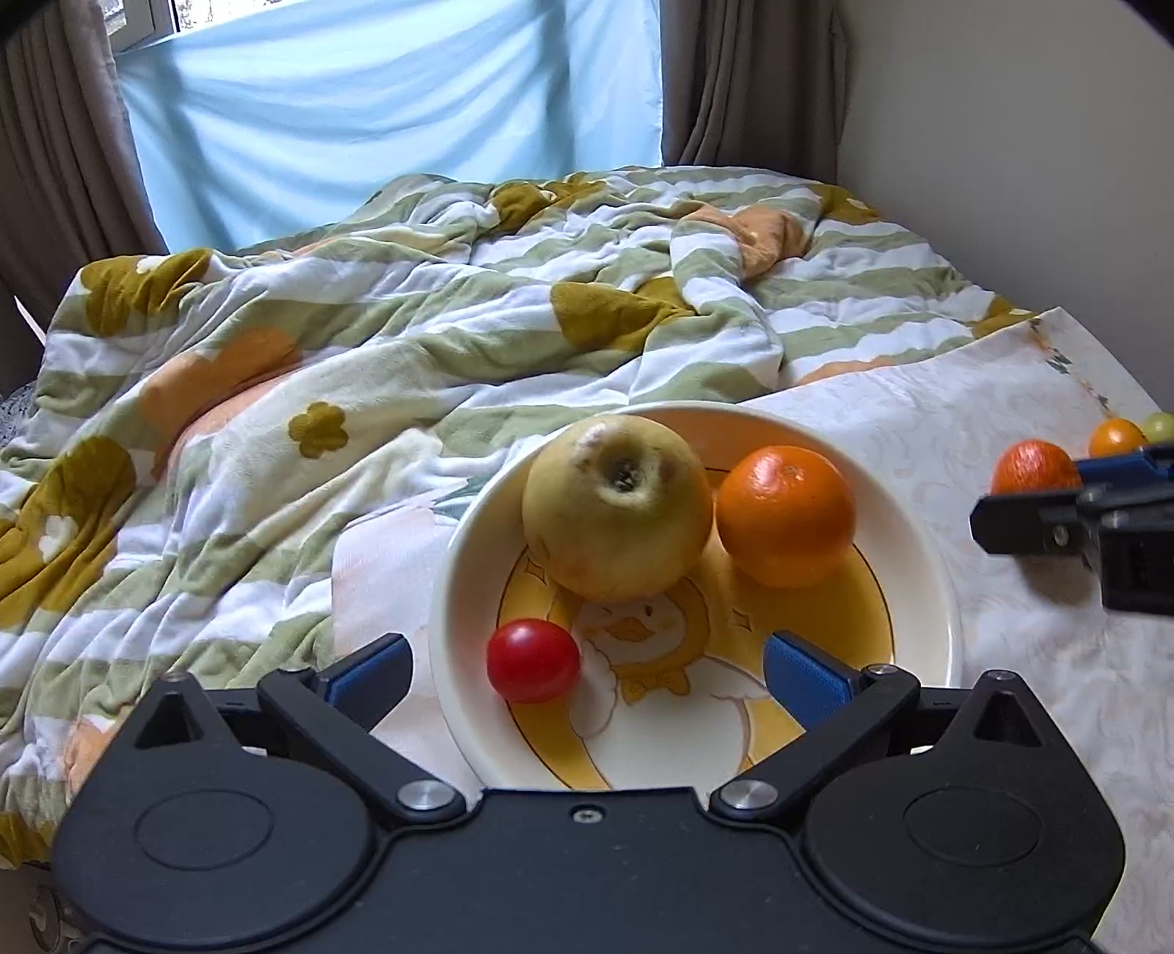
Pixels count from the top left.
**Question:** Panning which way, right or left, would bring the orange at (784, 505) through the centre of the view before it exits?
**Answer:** right

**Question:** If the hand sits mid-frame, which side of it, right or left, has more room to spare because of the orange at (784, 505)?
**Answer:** left

